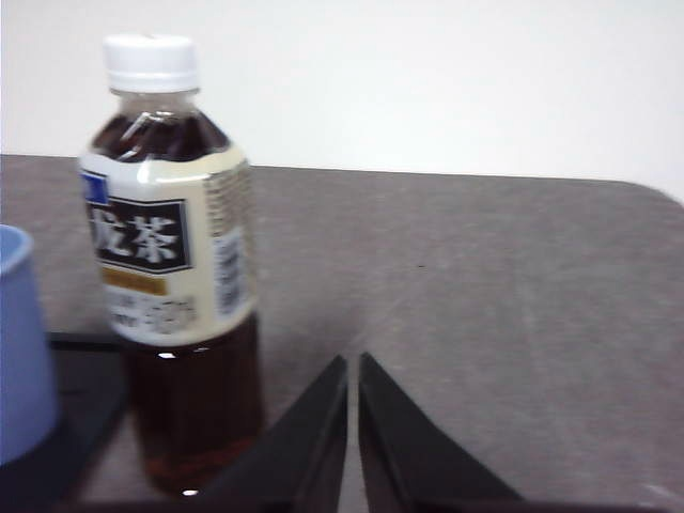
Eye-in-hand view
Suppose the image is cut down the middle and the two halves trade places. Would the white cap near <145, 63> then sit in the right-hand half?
Yes.
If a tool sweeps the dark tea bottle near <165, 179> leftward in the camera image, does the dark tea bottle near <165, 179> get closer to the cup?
Yes.
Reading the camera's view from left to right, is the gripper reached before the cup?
No.
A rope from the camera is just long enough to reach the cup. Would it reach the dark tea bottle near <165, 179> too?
Yes.
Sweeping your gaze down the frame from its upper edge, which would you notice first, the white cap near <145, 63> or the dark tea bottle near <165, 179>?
The white cap.
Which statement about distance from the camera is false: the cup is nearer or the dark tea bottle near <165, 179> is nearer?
The cup is nearer.
